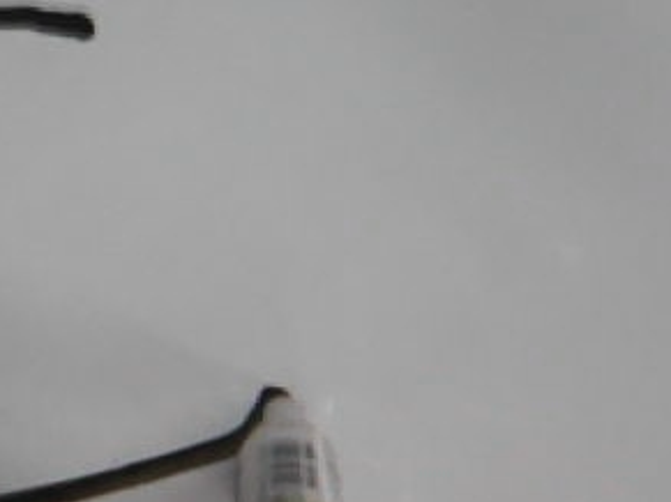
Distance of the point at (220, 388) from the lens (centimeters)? 18.9 centimeters
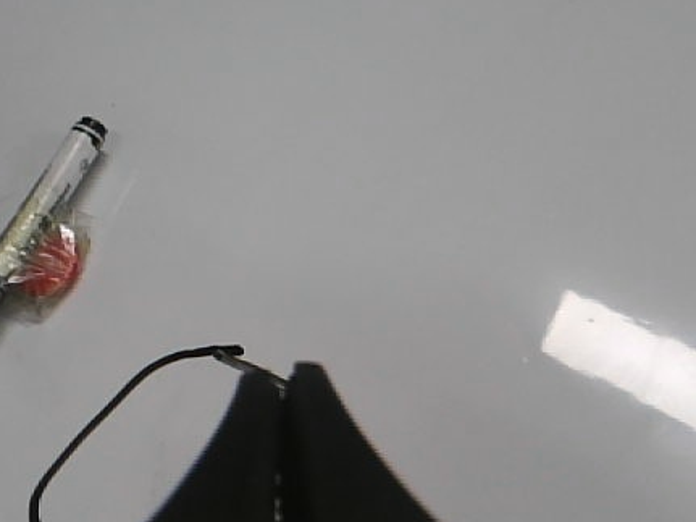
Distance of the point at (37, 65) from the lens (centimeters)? 37.9 centimeters
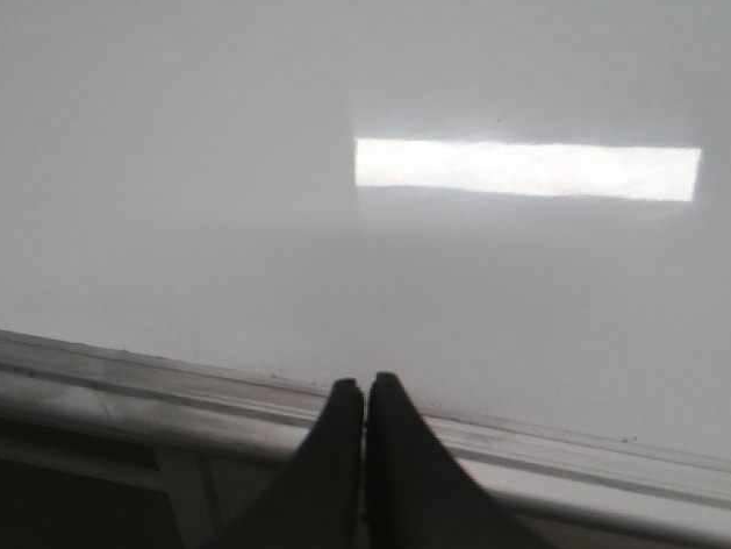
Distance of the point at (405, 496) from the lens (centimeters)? 7.4 centimeters
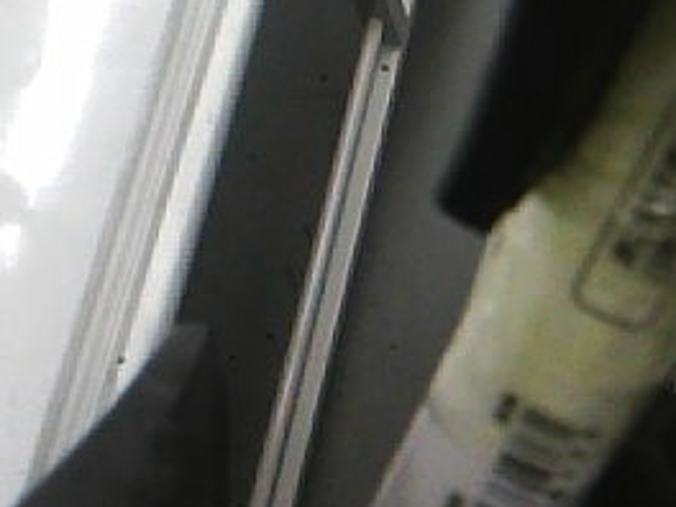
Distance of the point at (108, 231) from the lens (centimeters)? 26.1 centimeters
